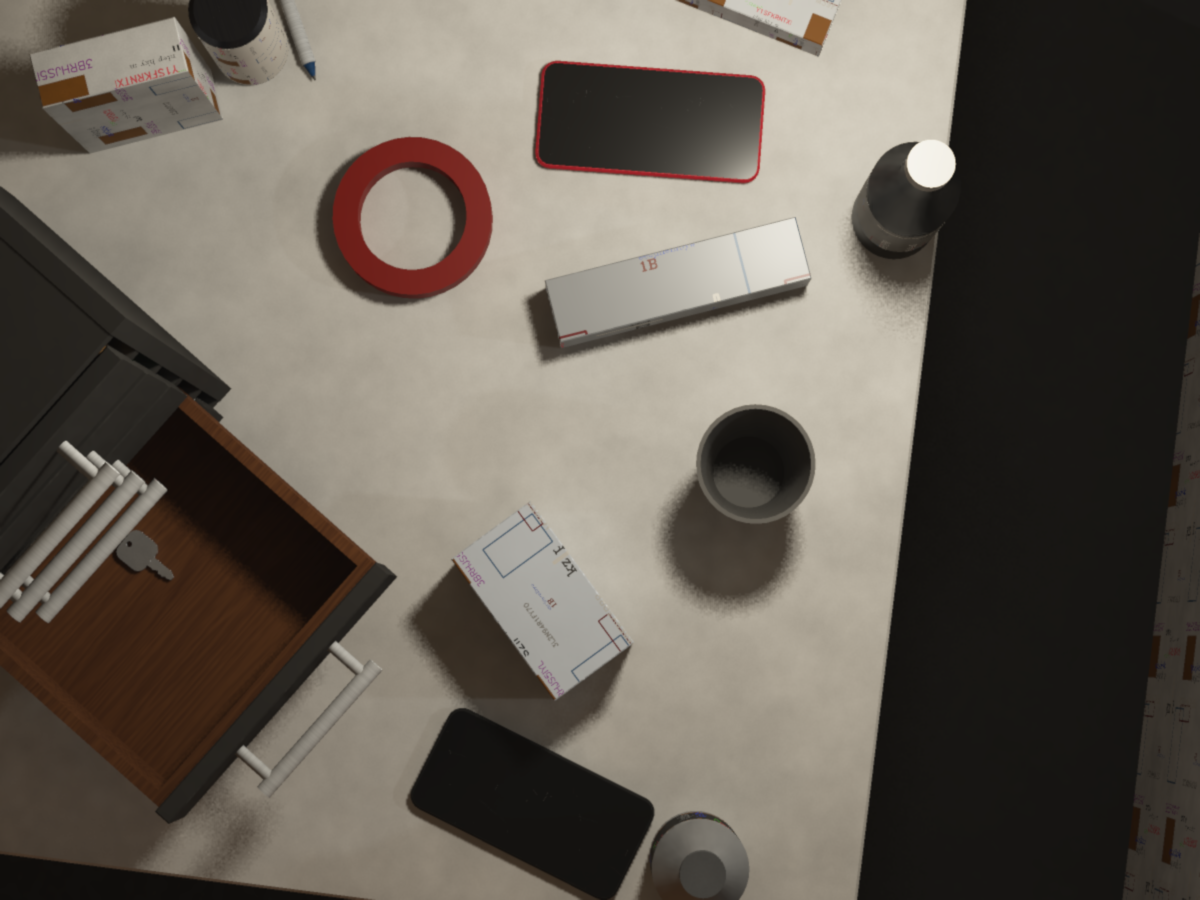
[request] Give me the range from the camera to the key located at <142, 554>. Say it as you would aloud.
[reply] six feet
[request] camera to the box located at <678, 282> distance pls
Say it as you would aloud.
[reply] seven feet
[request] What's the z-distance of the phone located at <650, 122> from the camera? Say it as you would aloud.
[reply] seven feet
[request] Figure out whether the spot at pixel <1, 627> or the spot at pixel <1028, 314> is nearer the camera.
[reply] the spot at pixel <1, 627>
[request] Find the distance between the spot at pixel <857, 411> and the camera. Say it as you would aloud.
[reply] seven feet
